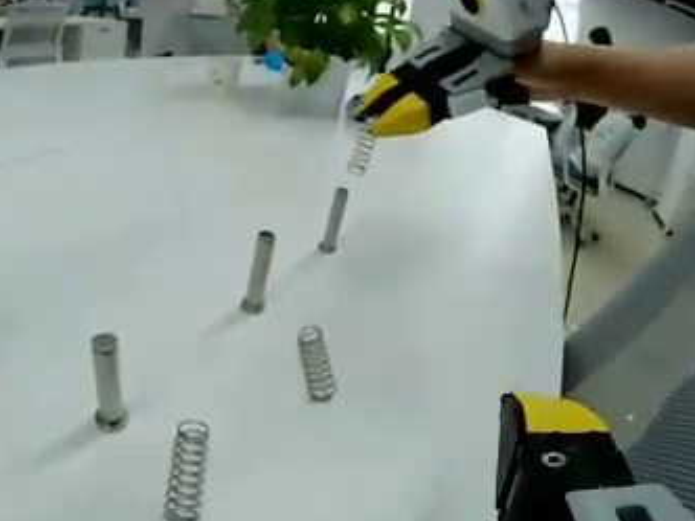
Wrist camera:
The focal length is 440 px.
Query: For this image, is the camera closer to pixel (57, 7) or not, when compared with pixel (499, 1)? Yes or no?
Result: No
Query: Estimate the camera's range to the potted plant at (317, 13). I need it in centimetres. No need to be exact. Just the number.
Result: 74
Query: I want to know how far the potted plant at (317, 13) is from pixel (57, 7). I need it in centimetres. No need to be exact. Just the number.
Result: 254
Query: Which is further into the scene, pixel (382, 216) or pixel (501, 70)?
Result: pixel (382, 216)
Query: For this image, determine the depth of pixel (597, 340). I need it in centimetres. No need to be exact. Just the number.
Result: 34
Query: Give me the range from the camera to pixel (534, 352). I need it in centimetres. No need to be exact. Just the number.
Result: 33
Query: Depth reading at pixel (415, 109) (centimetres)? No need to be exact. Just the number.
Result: 32
